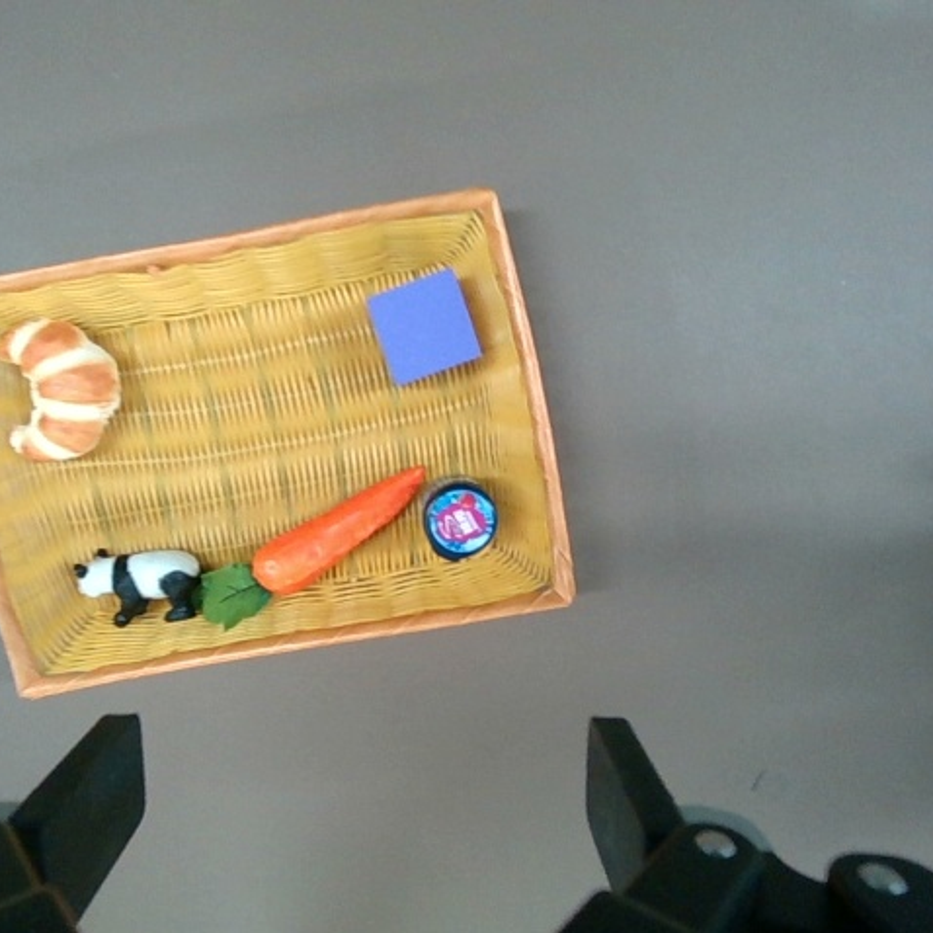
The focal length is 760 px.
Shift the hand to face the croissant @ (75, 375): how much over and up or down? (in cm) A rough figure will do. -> Left by 22 centimeters, up by 10 centimeters
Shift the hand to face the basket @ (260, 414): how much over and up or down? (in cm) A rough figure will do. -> Left by 10 centimeters, up by 7 centimeters
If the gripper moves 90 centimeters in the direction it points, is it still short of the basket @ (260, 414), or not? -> No
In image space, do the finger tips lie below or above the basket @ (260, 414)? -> Below
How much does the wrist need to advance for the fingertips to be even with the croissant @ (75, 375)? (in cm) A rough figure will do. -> 35 centimeters
